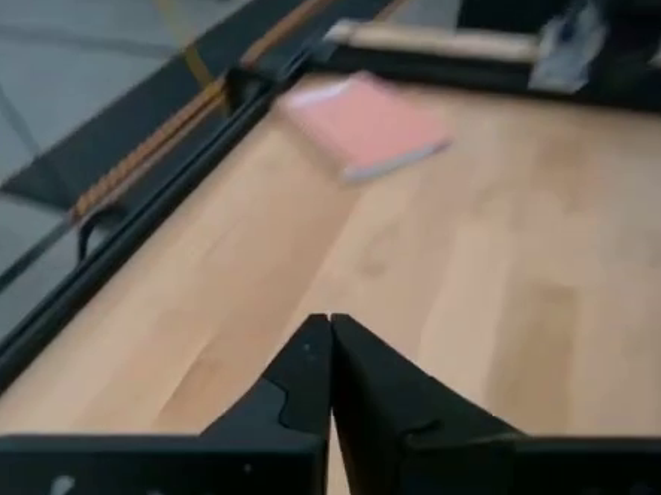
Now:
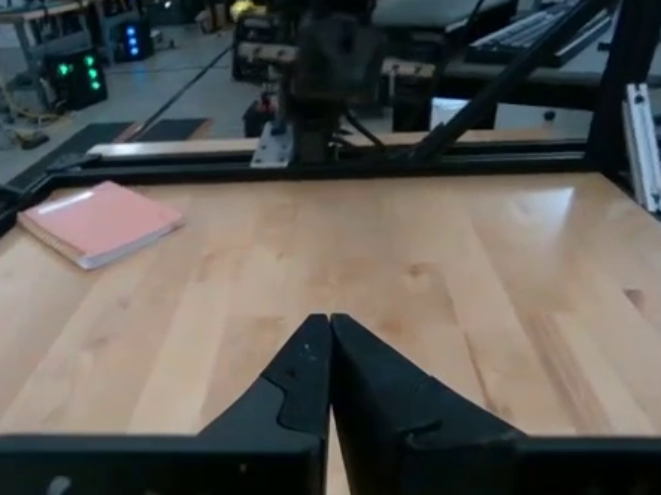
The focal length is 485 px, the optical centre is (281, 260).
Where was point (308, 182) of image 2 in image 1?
[597, 108]
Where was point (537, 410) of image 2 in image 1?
out of view
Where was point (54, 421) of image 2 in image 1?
hidden
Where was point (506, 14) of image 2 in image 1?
out of view
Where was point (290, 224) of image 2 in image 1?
[579, 168]
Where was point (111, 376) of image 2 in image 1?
[387, 311]
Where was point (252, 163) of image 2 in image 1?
[533, 78]
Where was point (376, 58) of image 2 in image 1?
out of view
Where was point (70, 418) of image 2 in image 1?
hidden
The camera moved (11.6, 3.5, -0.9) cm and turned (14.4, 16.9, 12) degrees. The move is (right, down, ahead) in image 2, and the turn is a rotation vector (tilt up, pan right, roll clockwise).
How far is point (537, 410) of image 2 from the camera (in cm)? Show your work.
In image 1: out of view, so can't triangulate
Depth ≈ 30.6 cm
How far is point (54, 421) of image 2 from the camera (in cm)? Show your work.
In image 1: hidden, so can't triangulate
Depth ≈ 32.7 cm
